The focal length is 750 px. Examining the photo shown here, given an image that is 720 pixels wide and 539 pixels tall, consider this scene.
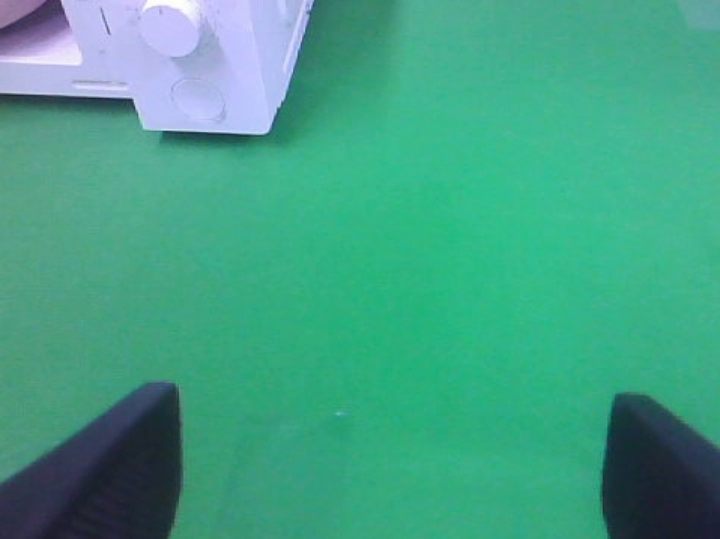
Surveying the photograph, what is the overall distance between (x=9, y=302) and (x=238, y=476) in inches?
7.25

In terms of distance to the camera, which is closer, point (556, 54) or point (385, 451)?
point (385, 451)

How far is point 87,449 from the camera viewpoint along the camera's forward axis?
9.3 centimetres

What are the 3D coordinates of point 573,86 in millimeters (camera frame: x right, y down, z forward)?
(162, -139, 560)

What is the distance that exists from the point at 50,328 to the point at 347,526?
208mm

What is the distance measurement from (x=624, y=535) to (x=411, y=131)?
1.446ft

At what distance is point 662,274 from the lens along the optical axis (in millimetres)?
437

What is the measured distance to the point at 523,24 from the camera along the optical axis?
0.617m

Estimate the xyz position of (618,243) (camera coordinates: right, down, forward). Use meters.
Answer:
(0.159, -0.016, 0.454)

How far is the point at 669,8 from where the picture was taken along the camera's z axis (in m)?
0.623

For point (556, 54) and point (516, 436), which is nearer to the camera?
point (516, 436)

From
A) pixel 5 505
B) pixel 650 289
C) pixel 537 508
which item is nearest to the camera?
pixel 5 505

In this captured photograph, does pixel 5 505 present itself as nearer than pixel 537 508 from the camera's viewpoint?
Yes

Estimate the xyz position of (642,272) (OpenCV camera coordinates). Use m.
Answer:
(0.167, 0.002, 0.439)

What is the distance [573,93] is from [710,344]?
23.0 cm

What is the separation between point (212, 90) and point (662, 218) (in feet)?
0.987

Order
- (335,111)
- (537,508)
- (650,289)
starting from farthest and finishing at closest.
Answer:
(335,111) → (650,289) → (537,508)

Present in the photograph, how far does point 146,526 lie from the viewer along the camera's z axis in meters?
0.104

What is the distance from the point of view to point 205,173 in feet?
1.689

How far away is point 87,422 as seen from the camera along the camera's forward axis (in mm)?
394

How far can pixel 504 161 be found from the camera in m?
0.508

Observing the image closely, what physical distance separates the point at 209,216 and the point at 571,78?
0.292 meters

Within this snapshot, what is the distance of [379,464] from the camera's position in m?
0.369
